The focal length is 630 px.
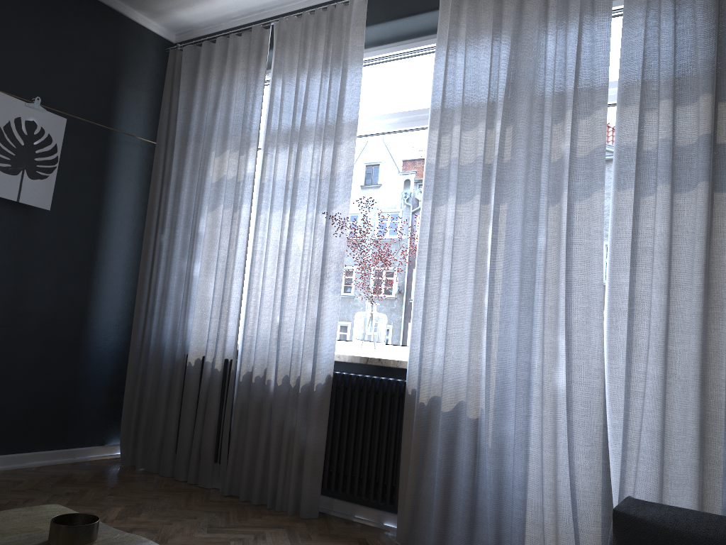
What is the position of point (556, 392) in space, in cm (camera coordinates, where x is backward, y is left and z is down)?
(-257, -79, 45)

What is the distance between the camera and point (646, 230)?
246 centimetres

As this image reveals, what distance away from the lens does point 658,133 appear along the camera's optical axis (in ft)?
8.23

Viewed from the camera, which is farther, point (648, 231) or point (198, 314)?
point (198, 314)

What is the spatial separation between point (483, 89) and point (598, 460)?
1731mm

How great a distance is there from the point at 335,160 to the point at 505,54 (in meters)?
1.00

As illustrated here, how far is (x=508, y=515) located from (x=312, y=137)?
2.19 m

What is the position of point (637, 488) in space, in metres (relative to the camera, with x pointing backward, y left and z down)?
(-2.40, -1.05, 0.79)

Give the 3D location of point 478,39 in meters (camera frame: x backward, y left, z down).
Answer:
(-3.01, -0.55, -1.16)

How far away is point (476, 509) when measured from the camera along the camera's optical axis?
271 centimetres

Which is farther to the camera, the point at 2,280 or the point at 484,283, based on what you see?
the point at 2,280

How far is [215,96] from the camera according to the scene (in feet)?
13.1

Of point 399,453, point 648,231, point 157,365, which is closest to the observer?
point 648,231

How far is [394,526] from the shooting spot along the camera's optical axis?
3.10 meters

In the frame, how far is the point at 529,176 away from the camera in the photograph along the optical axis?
274 cm

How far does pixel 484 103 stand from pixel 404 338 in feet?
4.28

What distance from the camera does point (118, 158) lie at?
166 inches

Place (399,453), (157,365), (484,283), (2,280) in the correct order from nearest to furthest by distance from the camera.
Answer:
1. (484,283)
2. (399,453)
3. (2,280)
4. (157,365)

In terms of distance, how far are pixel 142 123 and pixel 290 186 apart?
1.53m

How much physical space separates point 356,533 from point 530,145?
1.97 m

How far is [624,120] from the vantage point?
8.53 ft

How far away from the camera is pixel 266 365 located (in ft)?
11.4

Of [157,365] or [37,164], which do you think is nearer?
[37,164]
